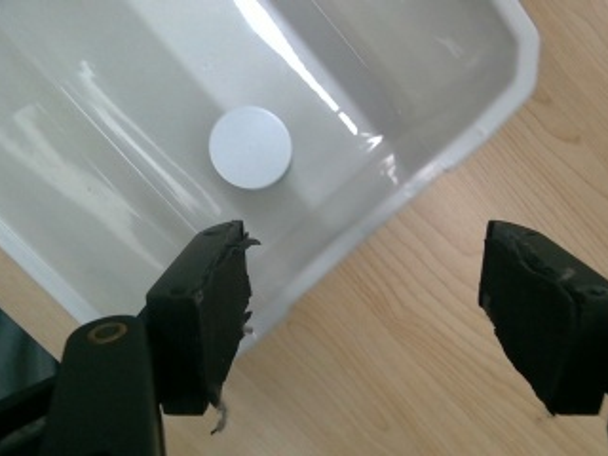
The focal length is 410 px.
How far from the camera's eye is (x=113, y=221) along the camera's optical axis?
0.840 ft

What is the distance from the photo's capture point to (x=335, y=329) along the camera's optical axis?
0.274m

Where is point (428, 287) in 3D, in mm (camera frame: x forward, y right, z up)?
(272, 84, -40)

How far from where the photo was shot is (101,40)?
24.9cm

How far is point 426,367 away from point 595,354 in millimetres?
228

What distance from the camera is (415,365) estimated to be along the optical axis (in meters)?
0.278

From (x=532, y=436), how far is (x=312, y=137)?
26.2 centimetres

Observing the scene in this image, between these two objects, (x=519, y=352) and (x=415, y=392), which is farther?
(x=415, y=392)

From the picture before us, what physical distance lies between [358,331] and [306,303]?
0.130ft

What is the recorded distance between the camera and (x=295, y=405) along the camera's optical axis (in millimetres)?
279

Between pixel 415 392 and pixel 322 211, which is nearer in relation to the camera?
pixel 322 211

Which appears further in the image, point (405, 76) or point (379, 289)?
point (379, 289)

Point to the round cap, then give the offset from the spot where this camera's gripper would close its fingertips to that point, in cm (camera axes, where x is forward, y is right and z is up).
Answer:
(249, 145), offset (10.3, -4.4, 4.9)

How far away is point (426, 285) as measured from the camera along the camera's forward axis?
27.2 cm

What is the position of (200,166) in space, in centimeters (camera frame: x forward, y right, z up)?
(25.9, -6.3, 3.8)

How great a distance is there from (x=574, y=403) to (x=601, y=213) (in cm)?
25.6

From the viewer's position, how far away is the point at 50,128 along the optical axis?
0.253 m

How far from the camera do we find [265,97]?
25.5 cm
